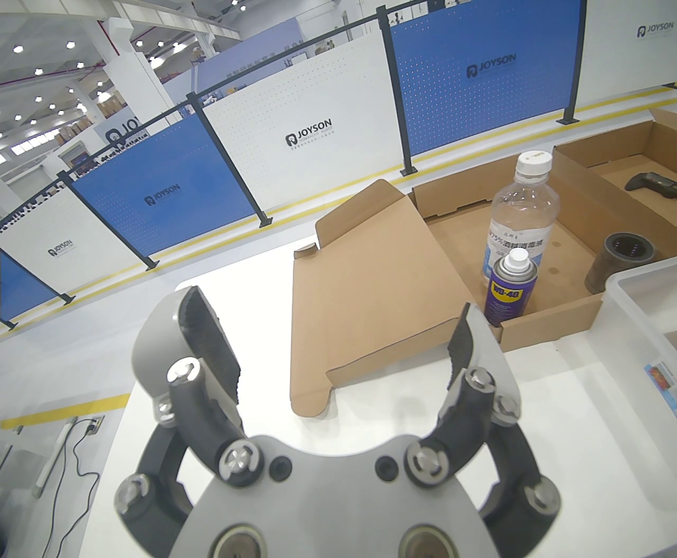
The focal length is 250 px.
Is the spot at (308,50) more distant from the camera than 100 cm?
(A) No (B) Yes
B
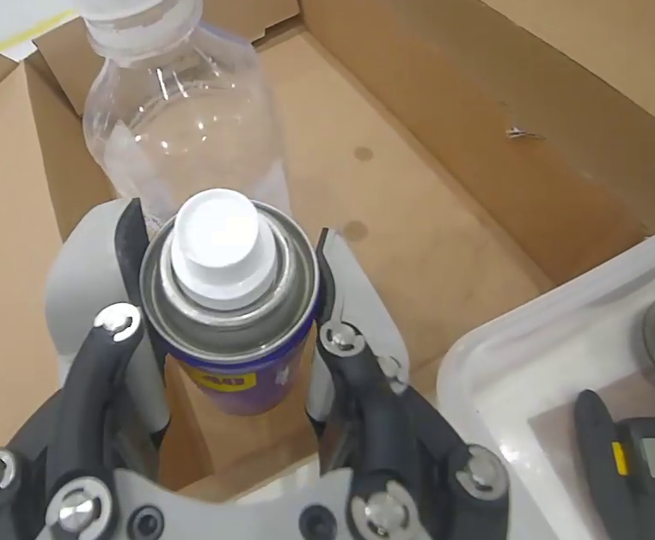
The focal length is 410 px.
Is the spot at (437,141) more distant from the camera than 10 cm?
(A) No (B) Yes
B
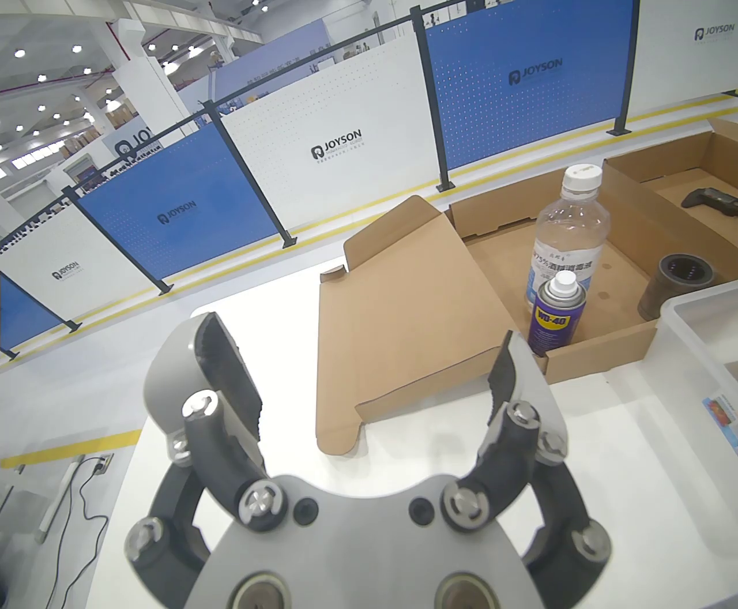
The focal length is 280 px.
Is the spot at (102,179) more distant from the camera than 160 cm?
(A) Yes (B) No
A
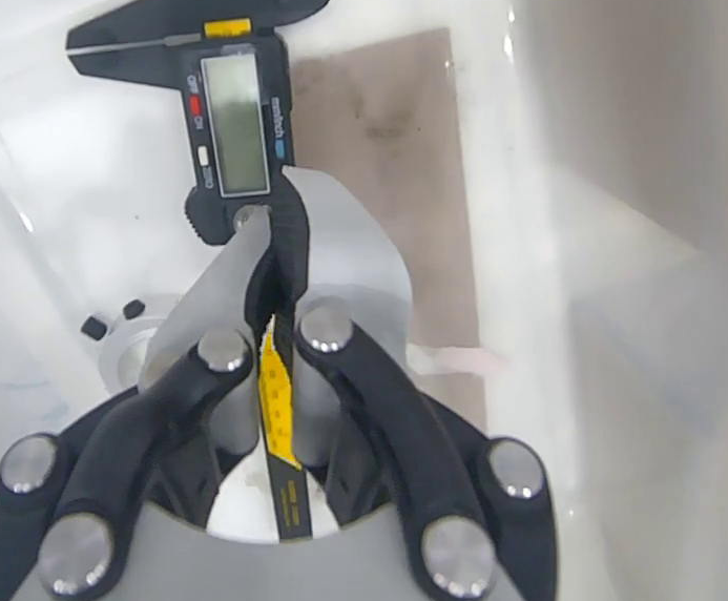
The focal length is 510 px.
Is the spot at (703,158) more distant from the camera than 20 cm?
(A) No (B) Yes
A
